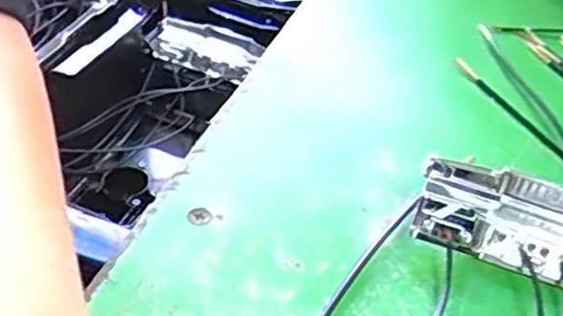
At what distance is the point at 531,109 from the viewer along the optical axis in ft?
1.14

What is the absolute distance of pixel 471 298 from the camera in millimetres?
256

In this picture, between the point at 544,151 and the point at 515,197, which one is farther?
the point at 544,151

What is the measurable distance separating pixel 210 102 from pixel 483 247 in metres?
0.32

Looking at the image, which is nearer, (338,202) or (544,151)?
(338,202)

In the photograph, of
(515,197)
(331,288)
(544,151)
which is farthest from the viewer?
(544,151)

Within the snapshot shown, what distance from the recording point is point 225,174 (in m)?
0.29

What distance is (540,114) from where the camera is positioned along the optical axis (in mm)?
346

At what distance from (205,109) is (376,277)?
1.054 feet

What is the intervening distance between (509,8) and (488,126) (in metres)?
0.12

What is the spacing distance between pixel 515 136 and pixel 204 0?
0.32 metres

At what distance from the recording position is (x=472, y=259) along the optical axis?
268mm

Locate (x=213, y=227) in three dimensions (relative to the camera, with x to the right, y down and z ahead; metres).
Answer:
(-0.026, 0.027, 0.272)

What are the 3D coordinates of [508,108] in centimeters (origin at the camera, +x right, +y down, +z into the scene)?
(11.4, -2.5, 34.9)

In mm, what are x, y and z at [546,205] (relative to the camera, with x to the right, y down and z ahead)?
(105, 19, 276)

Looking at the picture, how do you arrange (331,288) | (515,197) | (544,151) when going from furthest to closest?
(544,151), (515,197), (331,288)

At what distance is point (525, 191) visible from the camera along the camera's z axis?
0.911ft

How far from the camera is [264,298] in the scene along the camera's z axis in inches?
9.74

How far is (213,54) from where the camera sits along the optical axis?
0.56 m

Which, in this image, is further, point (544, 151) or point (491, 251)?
point (544, 151)

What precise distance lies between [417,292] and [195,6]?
388 mm

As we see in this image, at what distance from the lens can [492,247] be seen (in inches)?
10.58

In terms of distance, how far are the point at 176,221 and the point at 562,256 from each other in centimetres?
14.8
